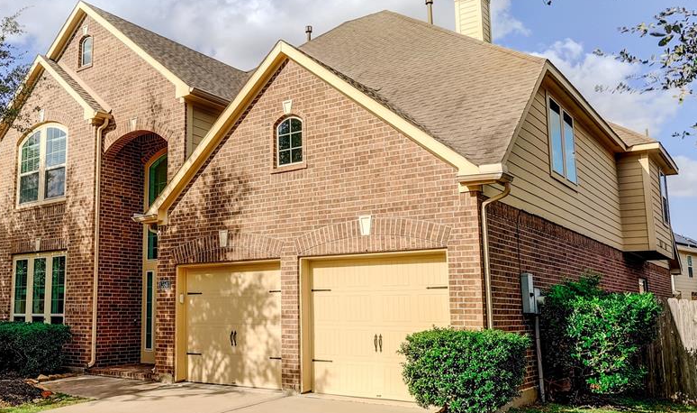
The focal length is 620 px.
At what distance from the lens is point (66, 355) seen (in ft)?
43.4

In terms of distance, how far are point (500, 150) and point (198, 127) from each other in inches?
278

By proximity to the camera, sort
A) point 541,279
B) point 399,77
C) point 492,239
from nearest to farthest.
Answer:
1. point 492,239
2. point 541,279
3. point 399,77

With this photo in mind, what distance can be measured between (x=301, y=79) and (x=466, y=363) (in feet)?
18.4

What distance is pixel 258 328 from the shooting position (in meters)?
10.7

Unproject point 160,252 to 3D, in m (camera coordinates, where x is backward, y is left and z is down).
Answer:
(-11.90, 3.65, 0.88)

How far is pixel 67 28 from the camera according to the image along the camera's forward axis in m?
15.6

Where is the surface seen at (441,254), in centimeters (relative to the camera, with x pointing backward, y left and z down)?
(-918, -135, 70)

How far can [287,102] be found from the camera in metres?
10.8

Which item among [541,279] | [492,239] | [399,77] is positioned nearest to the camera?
[492,239]

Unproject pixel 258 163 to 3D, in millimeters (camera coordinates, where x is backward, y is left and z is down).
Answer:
(-10942, 1587, -757)

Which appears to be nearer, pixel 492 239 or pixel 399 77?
pixel 492 239

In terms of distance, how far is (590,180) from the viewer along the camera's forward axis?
1408cm

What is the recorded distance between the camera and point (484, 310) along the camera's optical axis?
8592 mm

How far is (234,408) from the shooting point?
8888 mm

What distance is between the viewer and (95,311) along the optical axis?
43.5 ft

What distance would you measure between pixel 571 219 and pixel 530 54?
3302 millimetres

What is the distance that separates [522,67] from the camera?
11.4m

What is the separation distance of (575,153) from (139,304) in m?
10.2

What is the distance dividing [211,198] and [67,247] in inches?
190

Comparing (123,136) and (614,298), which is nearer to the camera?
(614,298)

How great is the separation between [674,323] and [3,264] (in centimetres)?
1478
